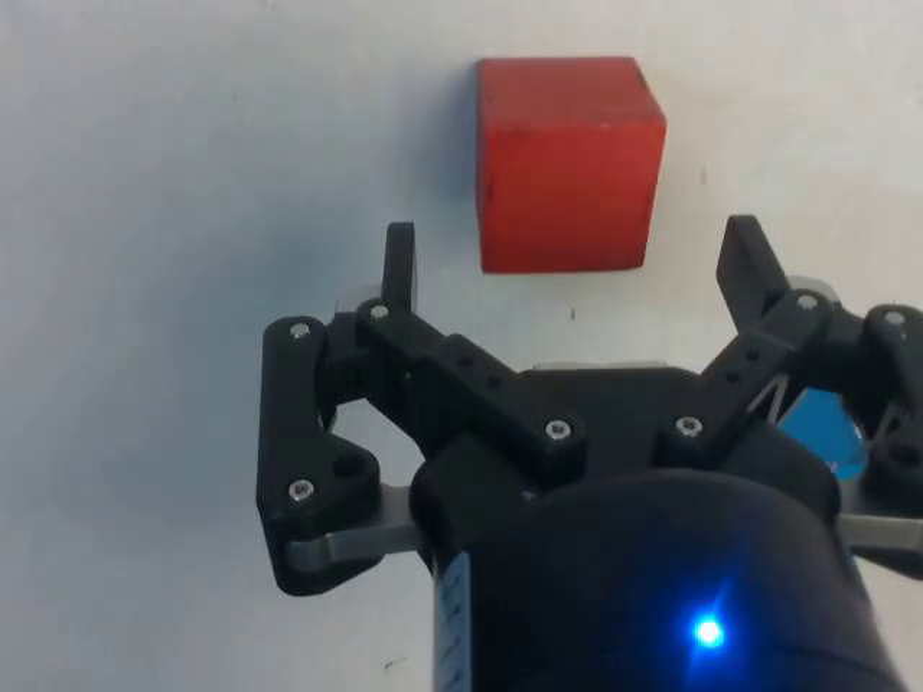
**Do you know how wide the red cube is? Round it. Reply in plain English.**
Maybe 0.05 m.

**Range to the red cube? Round it. Reply in plain English.**
It's 0.23 m away.

